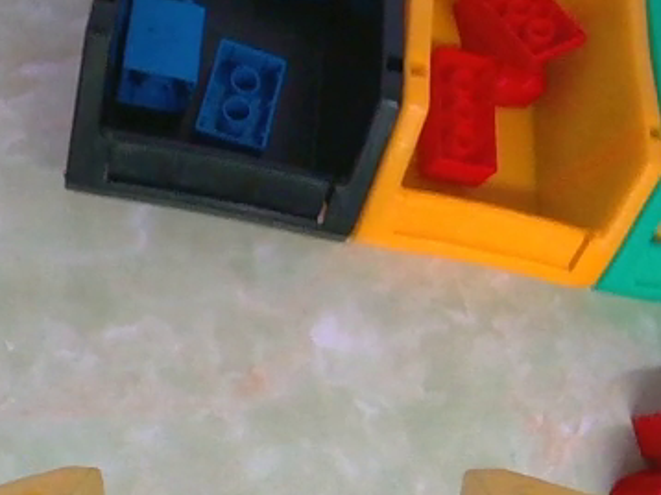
Operator question: is the orange bin seen at (x=582, y=159) to the gripper's left in this view? Answer yes or no.
No.
Is the gripper currently to the right of the blue brick seen at (x=246, y=76), so that it must move left? Answer yes or no.
Yes.
What distance along the pointing axis separates the jaws from the blue brick seen at (x=246, y=76)? No need to be exact. Reply in plain English.
0.25 m along the approach axis.
